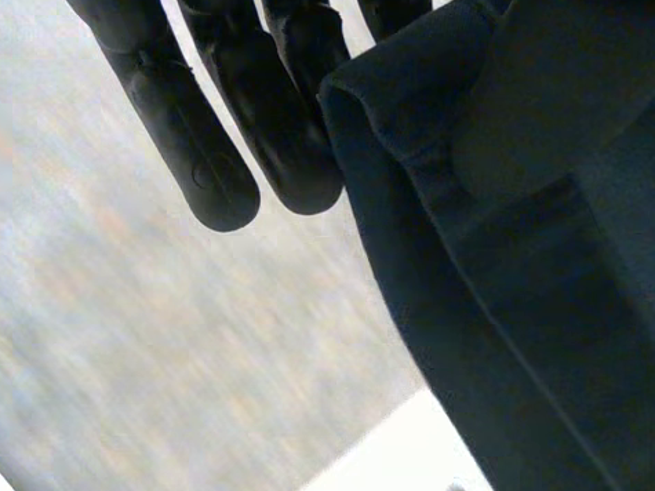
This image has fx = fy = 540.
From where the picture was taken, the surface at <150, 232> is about seventy centimetres away.
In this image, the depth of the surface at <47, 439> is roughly sixty-nine centimetres.
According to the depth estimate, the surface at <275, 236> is seventy-three centimetres from the camera.
